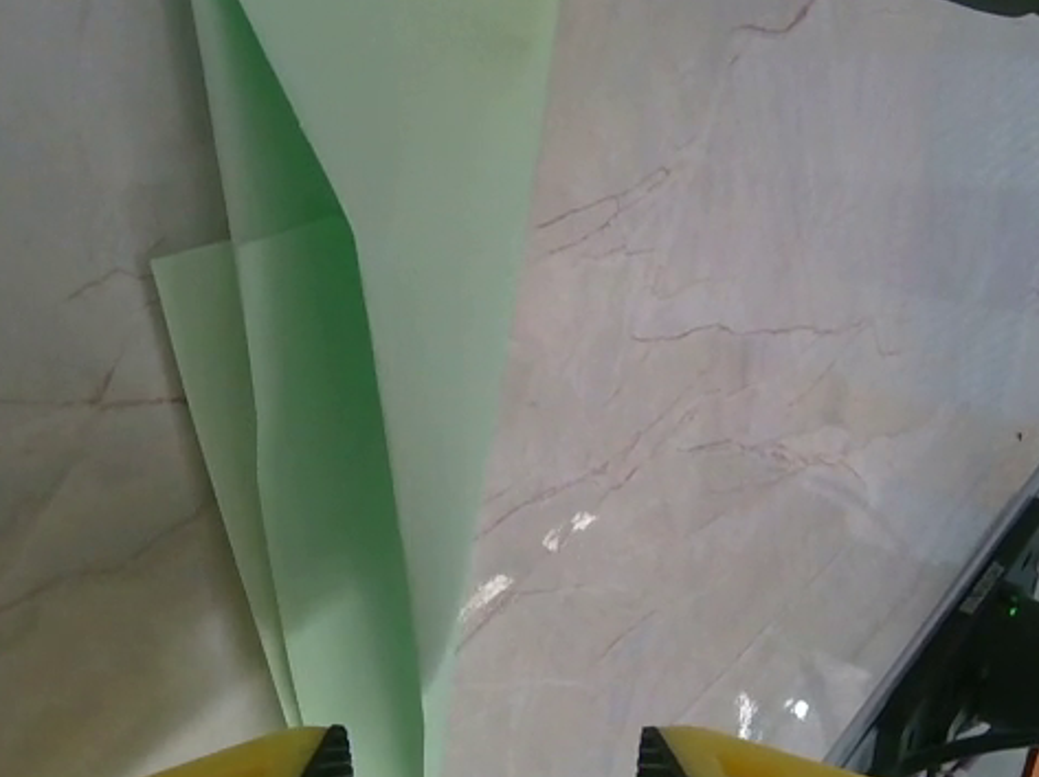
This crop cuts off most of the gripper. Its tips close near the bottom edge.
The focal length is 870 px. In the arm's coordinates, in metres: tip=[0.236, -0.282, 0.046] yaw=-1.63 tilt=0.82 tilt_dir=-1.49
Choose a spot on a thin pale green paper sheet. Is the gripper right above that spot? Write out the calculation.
Thin pale green paper sheet: pixel (378, 47)
Where the gripper would land: (341, 673)
Gap right in the image ≈ 0.010 m
Gap up in the image ≈ 0.073 m
Image right, in the arm's axes = (cos(yaw), sin(yaw)) = (cos(-1.63), sin(-1.63)) = (-0.059, -0.998)
Image up, in the arm's axes = (-sin(yaw), cos(yaw)) = (0.998, -0.059)
Move = gap right × image right + gap up × image up = 0.010 × (-0.059, -0.998) + 0.073 × (0.998, -0.059) = (0.072, -0.014) m
New position = tip + move = (0.236, -0.282) + (0.072, -0.014) = (0.308, -0.296) m
Length of the move = √(0.072² + (-0.014)²) = 0.073 m
Lined up (within 0.02 m)? 0.073 ≥ 0.02, so no
